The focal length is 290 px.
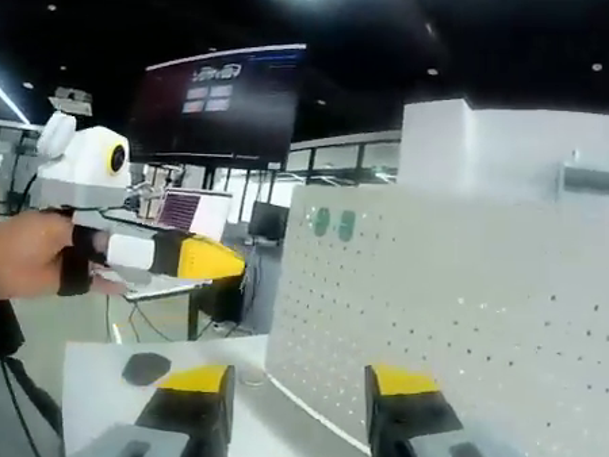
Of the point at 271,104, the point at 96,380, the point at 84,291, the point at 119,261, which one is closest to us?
the point at 119,261

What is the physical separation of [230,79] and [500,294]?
0.76 m

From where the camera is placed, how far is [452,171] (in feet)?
7.86

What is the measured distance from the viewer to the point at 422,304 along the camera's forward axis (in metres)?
0.30

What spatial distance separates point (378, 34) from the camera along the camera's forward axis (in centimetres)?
203.1

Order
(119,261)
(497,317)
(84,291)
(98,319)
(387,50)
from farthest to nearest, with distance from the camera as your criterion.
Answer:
(387,50)
(98,319)
(497,317)
(84,291)
(119,261)

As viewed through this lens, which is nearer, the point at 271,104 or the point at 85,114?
the point at 271,104

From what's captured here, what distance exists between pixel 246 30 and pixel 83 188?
9.234ft

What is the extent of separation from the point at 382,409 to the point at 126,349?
0.58 metres

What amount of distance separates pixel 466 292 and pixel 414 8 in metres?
2.32

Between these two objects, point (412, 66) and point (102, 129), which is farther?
point (412, 66)

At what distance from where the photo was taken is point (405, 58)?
2.24 meters

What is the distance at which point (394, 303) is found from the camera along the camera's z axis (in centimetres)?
33.2

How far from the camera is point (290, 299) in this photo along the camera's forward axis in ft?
1.57

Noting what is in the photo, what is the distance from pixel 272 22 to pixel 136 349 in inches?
104.67

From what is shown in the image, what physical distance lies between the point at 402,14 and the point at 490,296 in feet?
7.80

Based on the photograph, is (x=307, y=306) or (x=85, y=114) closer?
(x=307, y=306)

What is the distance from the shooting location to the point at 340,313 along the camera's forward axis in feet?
1.30

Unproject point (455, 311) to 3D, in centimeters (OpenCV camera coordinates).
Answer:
(16.5, 9.0, 27.3)

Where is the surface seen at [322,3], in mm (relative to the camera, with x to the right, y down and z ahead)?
(165, -1817, 1779)

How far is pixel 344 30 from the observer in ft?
6.81

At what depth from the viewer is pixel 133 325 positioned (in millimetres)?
2032

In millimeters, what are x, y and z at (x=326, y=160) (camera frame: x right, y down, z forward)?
(382, -1155, 4742)
